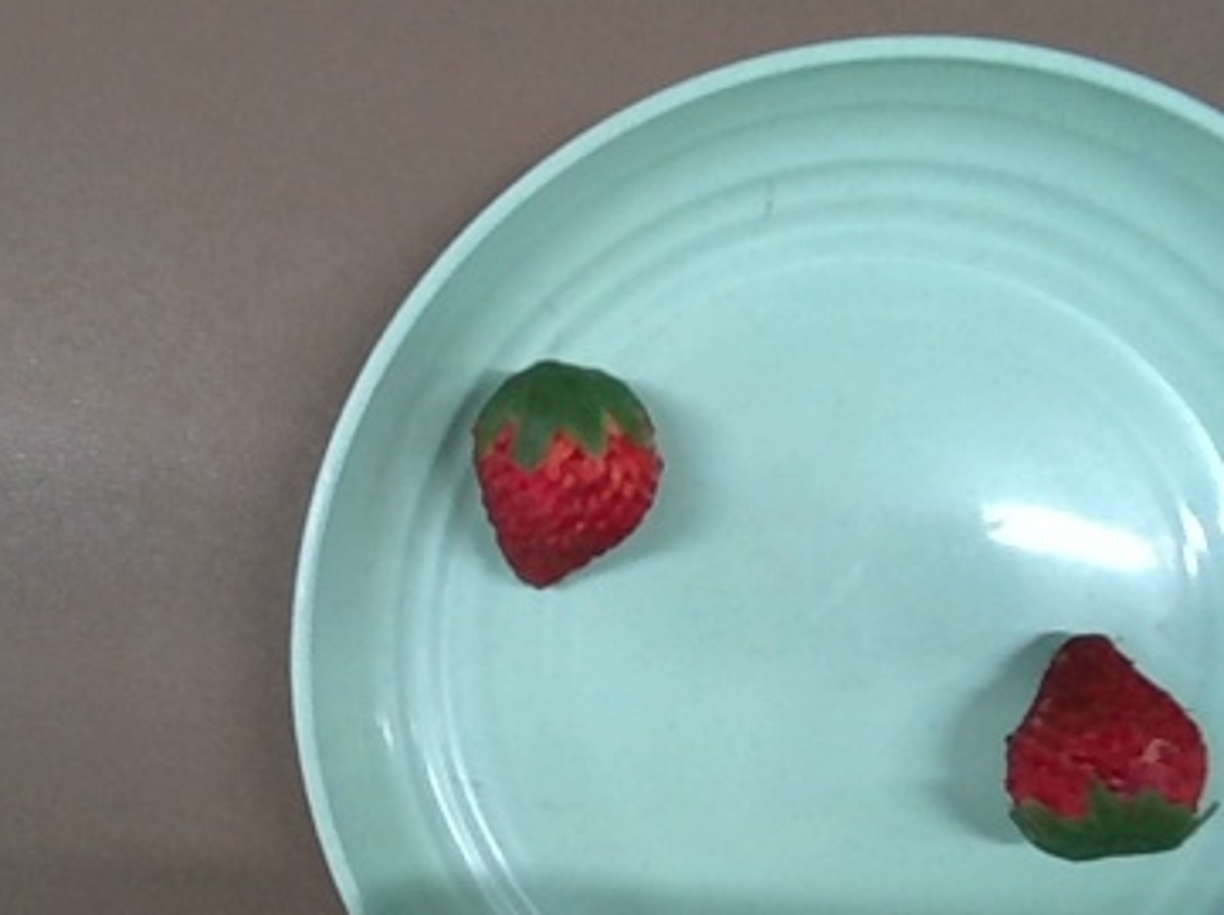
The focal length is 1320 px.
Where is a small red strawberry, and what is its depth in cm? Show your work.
Pixel: (571, 462)
Edges: (519, 371), (607, 547)
Span in the image = √((607 − 519)² + (547 − 371)²) = 197 px
Physical span ≈ 3.1 cm
Distance from the camera = focal length × physical span / span in the image = 1320 × 3.1 / 197 = 20.8 cm
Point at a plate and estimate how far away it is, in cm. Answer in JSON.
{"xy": [1015, 360], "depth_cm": 22.6}
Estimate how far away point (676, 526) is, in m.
0.23
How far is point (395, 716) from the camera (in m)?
0.23
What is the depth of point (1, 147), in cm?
23.6
